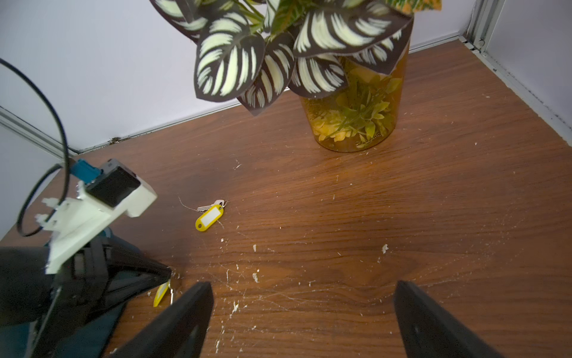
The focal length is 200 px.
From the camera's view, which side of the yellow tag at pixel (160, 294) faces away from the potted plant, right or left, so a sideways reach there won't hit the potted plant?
left
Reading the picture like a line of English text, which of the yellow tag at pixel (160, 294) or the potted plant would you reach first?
the yellow tag
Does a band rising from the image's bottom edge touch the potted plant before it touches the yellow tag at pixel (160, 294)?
no
